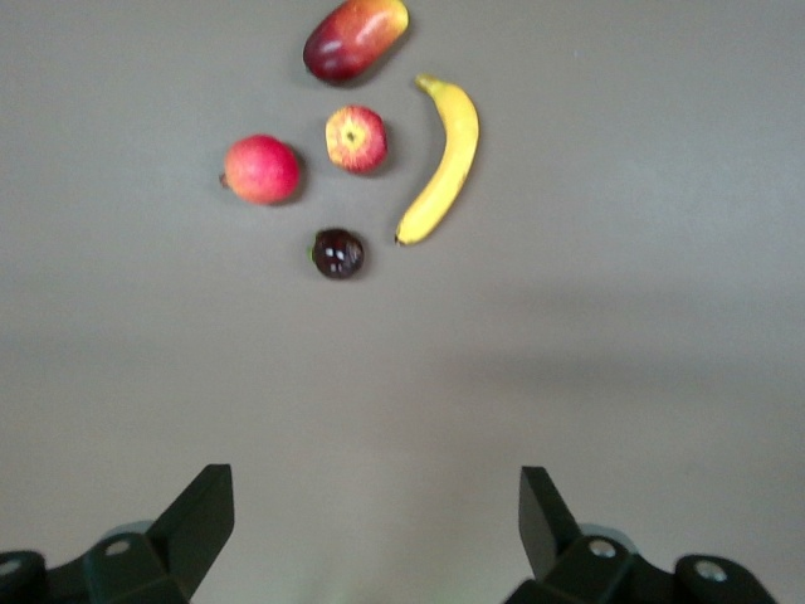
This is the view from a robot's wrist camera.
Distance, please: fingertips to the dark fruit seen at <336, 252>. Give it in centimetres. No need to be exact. approx 40 cm
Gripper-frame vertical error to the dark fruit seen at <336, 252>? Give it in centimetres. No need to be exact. Shift 9 cm up.
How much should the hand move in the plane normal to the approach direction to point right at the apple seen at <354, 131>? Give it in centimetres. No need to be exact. Move the gripper 5 cm left and 22 cm up.
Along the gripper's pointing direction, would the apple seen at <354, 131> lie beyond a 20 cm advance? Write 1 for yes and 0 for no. 1
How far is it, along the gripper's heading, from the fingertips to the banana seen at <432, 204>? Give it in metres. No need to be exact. Still 0.39 m.
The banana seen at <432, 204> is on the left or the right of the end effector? right
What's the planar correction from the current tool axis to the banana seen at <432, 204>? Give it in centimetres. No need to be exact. Shift 4 cm right and 14 cm up.
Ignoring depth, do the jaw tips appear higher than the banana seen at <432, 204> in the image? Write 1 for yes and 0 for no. 0.
